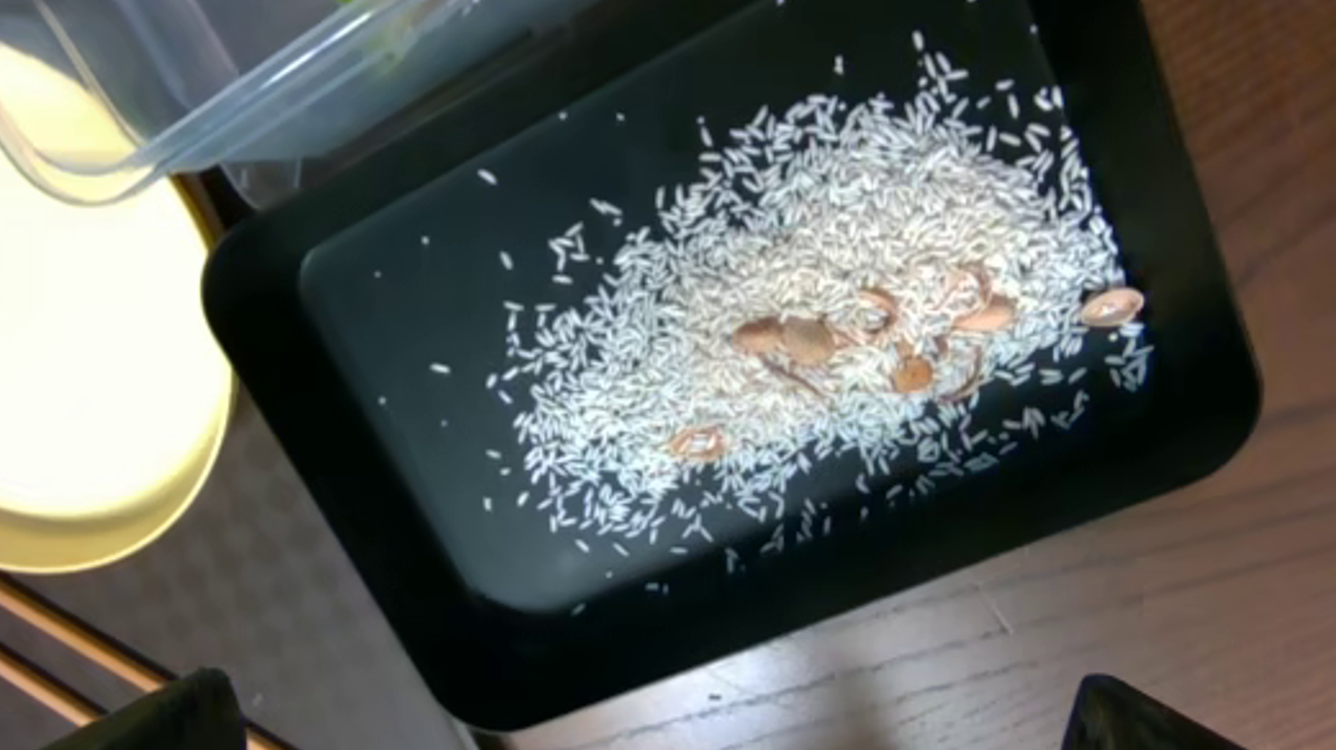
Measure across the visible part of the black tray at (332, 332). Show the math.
Actual span ≈ 26.9 cm
Edge pixels: (297, 465), (1177, 140)
Apparent span = √((1177 - 297)² + (465 - 140)²) = 938 px
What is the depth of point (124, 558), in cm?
32.7
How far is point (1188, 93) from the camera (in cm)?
24.4
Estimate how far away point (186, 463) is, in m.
0.305
